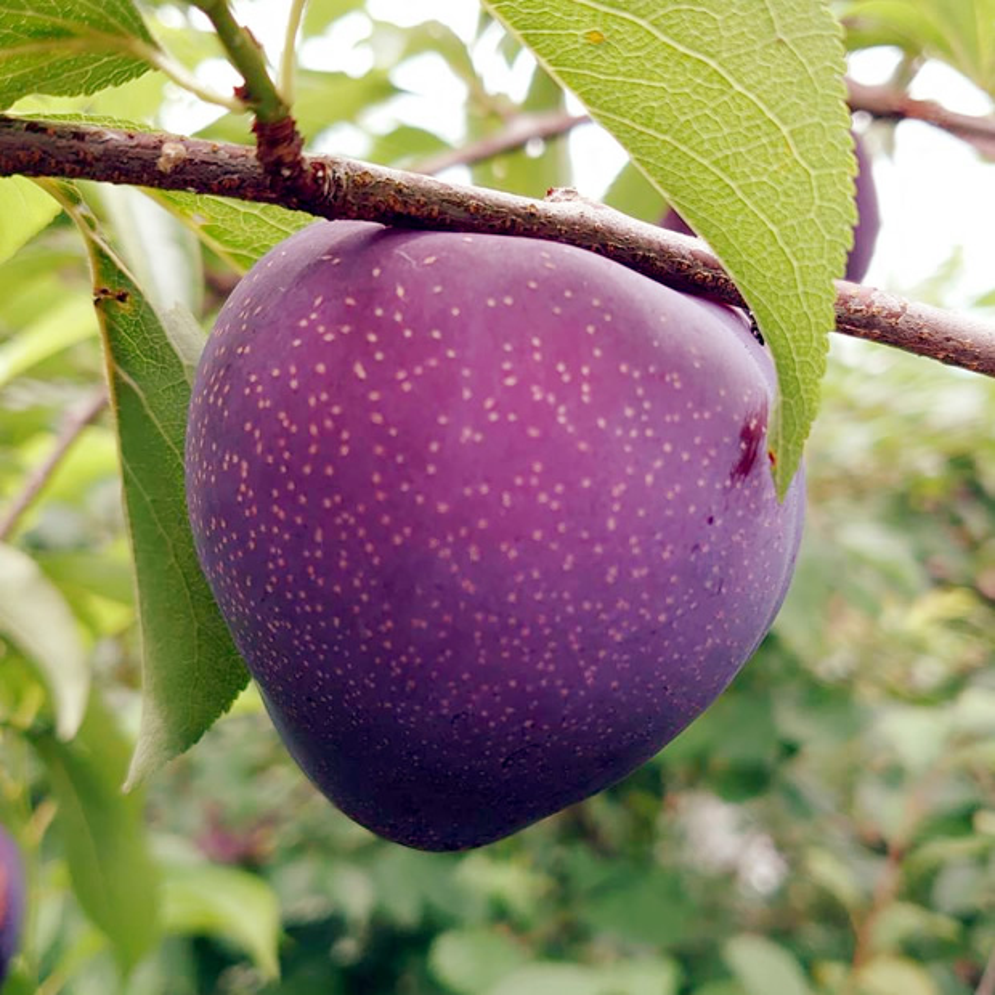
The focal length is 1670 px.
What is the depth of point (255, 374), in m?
0.133
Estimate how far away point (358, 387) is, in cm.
12.8
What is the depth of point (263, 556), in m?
0.134
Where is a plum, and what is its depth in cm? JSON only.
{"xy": [480, 515], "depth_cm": 12.7}
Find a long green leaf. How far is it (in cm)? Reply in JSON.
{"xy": [159, 523], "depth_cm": 16.2}
